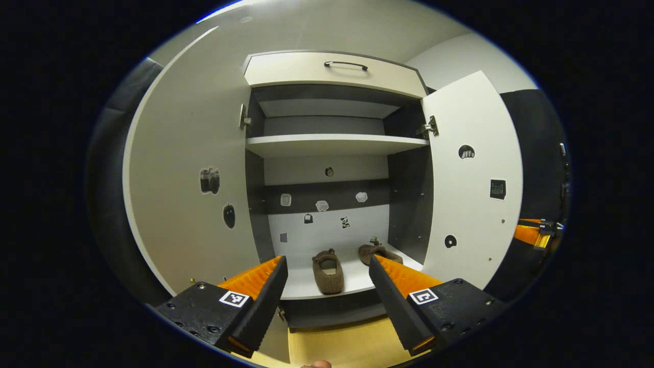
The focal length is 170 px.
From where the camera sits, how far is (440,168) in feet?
1.131

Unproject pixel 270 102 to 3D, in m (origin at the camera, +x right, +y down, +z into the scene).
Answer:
(-0.166, -0.278, 0.398)

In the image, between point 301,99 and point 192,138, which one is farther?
point 301,99

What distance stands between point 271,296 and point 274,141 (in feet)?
1.052

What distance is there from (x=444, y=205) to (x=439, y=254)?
0.518 feet

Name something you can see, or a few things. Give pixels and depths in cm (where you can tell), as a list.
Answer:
- side walls [406,199]: 52.4 cm
- floor [339,347]
- drawer handle [346,64]: 31.1 cm
- doors [472,178]

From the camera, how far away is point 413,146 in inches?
16.78

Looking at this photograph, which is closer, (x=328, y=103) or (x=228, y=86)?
(x=228, y=86)

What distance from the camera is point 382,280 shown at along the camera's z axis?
0.335 feet

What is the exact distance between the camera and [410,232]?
0.495 m

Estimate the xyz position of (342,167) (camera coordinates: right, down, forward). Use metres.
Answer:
(0.058, -0.079, 0.609)

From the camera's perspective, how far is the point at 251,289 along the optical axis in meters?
0.081

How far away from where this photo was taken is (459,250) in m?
0.262

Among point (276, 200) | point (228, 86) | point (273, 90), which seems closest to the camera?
point (228, 86)

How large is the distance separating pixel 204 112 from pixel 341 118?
550mm

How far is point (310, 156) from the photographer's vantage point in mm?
582

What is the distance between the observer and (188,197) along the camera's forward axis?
0.365ft

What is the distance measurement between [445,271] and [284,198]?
58.0 cm
